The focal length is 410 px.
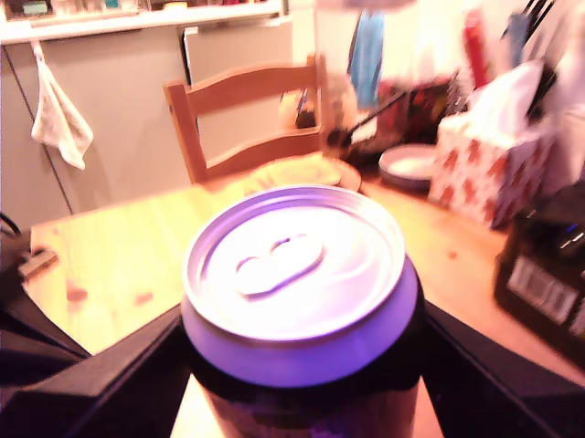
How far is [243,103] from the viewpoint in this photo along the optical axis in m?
0.746

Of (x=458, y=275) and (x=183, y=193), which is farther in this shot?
(x=183, y=193)

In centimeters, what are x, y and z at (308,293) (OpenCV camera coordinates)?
(0.2, 1.6, 9.0)

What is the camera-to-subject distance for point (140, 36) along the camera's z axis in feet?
5.020

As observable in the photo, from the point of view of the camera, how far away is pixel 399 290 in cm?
9.1

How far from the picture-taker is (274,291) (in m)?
0.092

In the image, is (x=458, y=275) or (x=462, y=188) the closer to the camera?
(x=458, y=275)

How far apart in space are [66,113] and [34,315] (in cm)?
151.9

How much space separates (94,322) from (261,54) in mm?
1499

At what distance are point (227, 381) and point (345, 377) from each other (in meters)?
0.025

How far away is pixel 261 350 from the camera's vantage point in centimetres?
8.3

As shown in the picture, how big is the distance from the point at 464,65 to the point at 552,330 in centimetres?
44.7

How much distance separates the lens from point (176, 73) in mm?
1650

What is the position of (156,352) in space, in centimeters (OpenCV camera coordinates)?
(-3.3, 3.1, 9.7)

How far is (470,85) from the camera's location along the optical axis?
64.4 cm

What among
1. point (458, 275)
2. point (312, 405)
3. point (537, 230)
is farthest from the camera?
point (458, 275)

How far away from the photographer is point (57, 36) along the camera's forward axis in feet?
4.556

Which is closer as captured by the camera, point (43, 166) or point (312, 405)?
point (312, 405)

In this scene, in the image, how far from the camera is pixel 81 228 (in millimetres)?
618

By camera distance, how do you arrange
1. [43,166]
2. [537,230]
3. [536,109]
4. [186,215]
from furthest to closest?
[43,166]
[186,215]
[536,109]
[537,230]

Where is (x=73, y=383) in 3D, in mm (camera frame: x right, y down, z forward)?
(-43, 31, 80)

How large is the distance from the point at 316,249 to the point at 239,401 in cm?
3.7

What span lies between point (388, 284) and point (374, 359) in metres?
0.016
